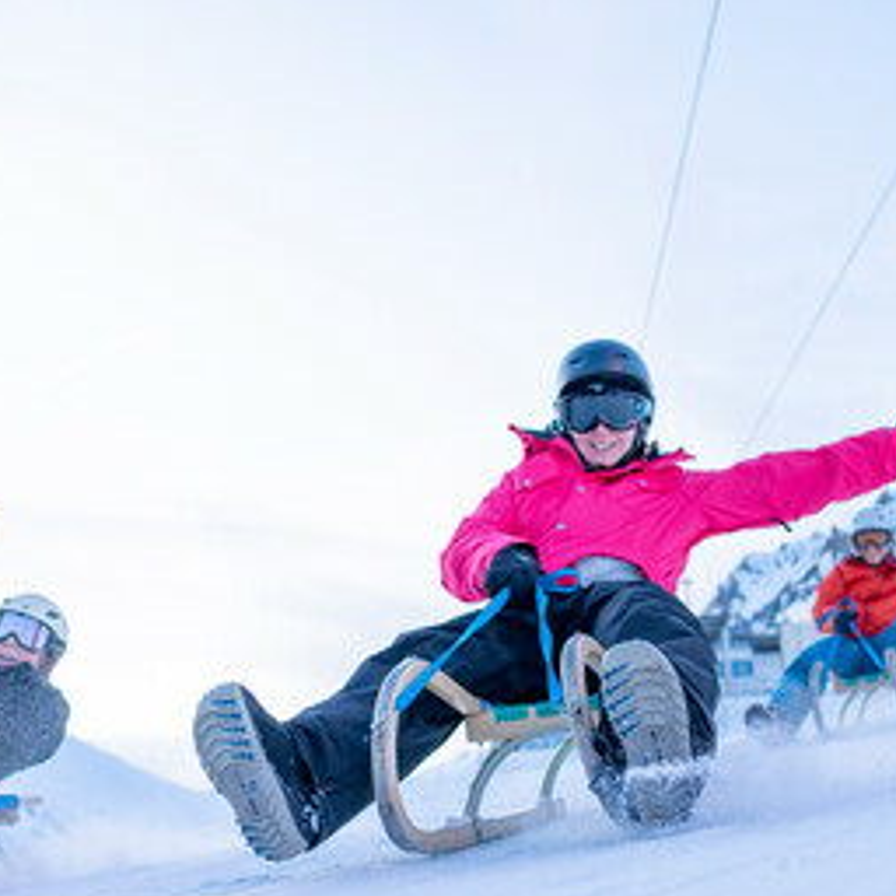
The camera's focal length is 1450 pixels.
Find the depth of the woman in pink jacket at (593, 593). [feet] A rough figure will do.
9 feet

What is the length of the snow boot at (645, 740) at its widest or tallest, whichever is longer? [feet] A rough figure will do.
1 foot

Depth to the snow boot at (645, 740), please. [feet] A rough figure will do.
7 feet

